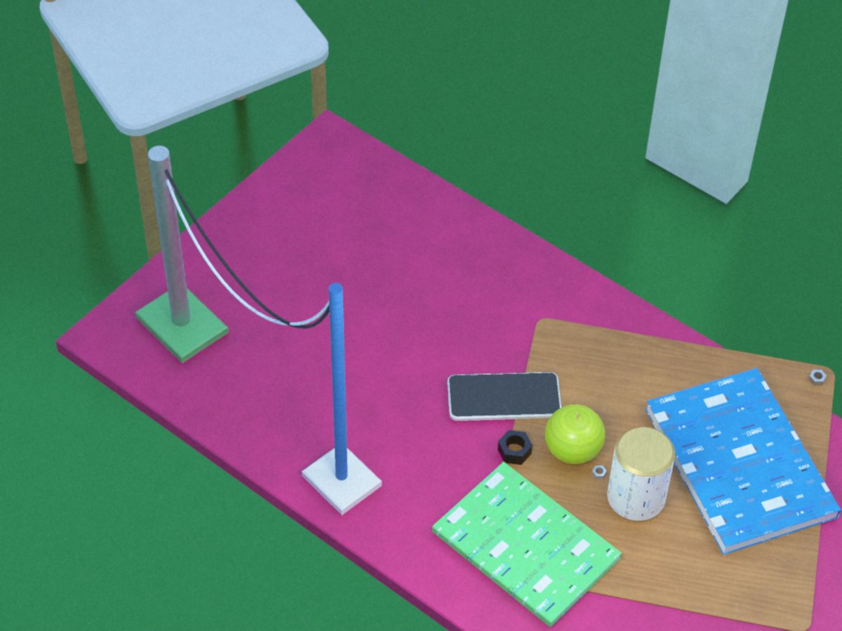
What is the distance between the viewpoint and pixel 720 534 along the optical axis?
93.38 inches

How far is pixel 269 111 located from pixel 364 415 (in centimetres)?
176.4

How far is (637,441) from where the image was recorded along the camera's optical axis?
2347 millimetres

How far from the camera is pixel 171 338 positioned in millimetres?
2556

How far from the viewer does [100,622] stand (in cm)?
336.9

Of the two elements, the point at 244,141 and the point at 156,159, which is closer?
the point at 156,159

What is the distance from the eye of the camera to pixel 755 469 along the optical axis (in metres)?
2.433

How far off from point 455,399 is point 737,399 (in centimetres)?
37.0

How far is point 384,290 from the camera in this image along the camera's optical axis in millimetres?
2632

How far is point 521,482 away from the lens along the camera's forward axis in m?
2.423

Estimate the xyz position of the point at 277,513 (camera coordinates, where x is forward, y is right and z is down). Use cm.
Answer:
(351.5, -26.5, 36.6)

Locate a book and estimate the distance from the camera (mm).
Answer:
[742, 461], 2440 mm

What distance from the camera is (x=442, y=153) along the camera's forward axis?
4.078 m

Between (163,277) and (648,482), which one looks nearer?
(648,482)

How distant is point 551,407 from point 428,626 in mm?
987

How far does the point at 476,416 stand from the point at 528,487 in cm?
13.0

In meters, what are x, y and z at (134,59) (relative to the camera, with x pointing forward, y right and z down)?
(3.590, -0.540, -0.483)

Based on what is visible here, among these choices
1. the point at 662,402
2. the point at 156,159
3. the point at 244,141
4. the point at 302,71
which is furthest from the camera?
the point at 244,141
